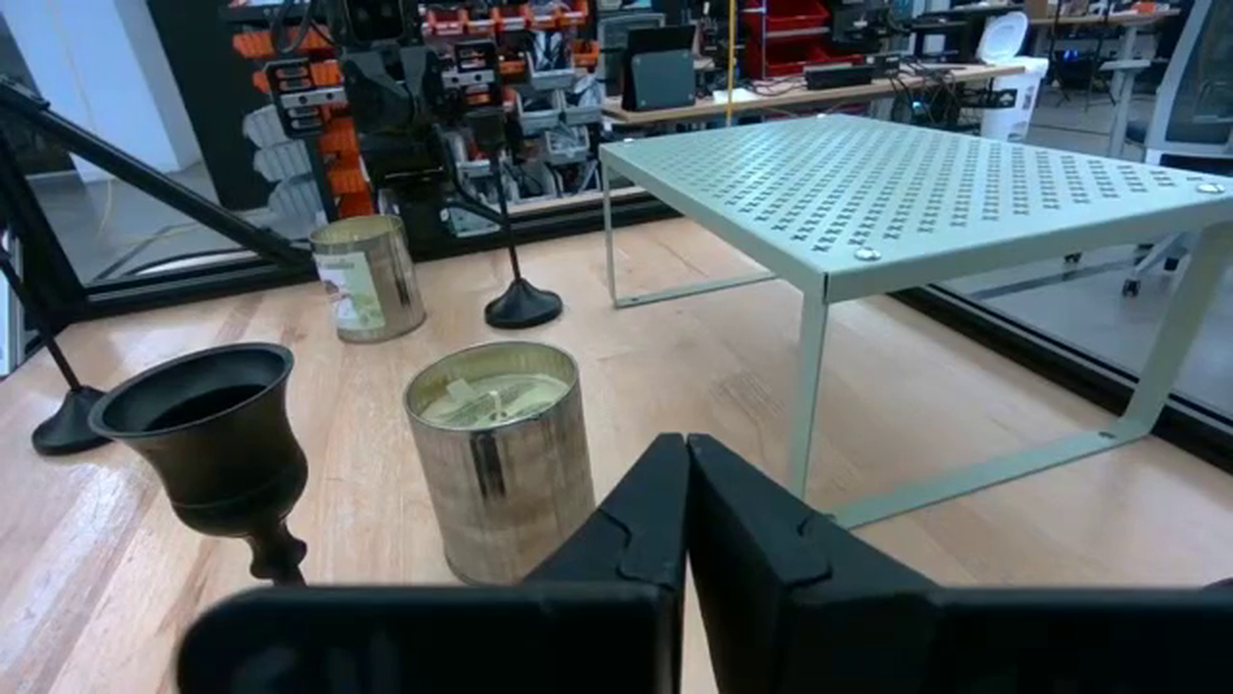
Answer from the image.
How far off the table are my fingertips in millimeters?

Approximately 145 mm.

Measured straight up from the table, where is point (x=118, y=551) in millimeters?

Approximately 0 mm.

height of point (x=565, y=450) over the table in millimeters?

Approximately 56 mm.

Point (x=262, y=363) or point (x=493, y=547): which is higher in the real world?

Point (x=262, y=363).

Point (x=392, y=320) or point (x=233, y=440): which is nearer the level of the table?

Point (x=392, y=320).

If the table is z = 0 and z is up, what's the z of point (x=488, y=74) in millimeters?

Approximately 189 mm.

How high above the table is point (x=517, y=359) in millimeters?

Approximately 80 mm.

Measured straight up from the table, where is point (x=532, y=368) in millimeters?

Approximately 77 mm.

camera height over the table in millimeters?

Approximately 212 mm.

